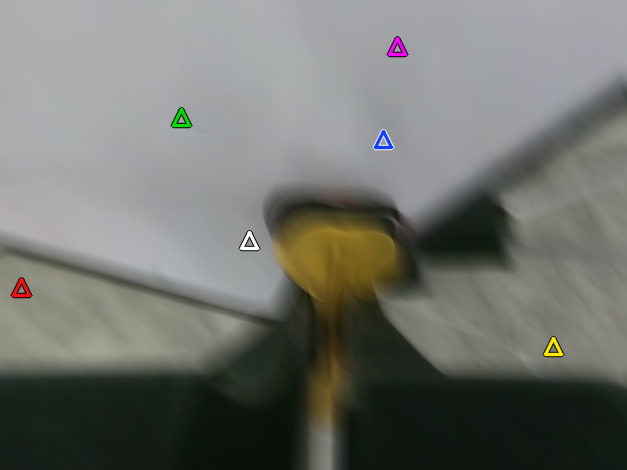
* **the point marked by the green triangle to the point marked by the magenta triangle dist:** 2.4 in
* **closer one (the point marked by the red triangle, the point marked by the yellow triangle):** the point marked by the red triangle
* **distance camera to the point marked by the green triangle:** 5.1 in
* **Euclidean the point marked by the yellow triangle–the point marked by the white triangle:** 7.0 in
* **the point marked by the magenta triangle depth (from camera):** 4.0 in
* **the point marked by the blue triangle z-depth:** 4.7 in
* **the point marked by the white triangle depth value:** 6.4 in
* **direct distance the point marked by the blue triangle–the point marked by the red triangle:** 5.9 in
